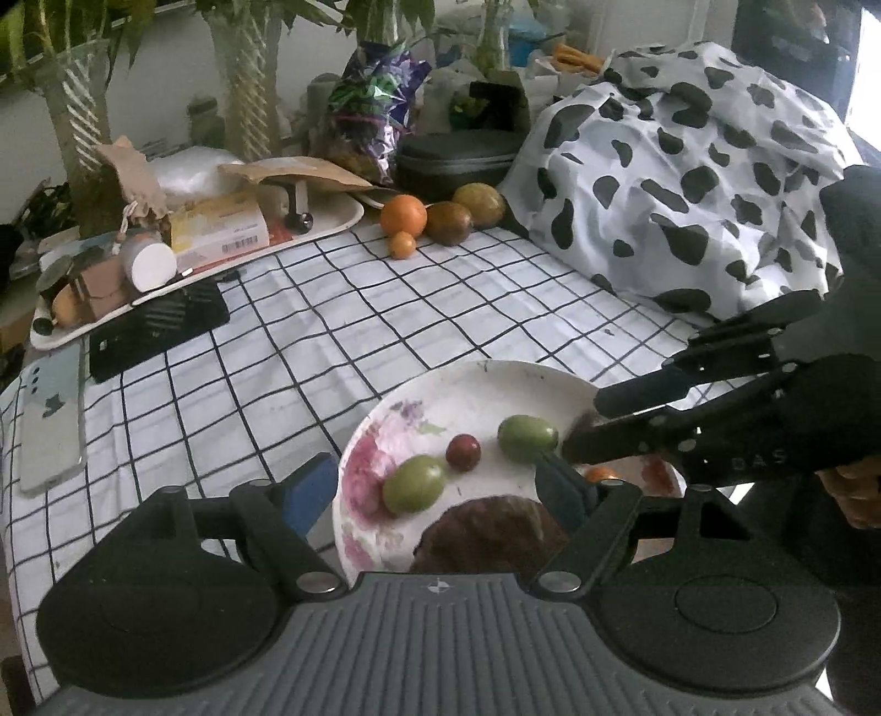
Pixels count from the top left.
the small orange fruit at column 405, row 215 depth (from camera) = 415mm.
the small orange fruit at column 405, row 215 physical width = 50mm.
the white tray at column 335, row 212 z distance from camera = 474mm.
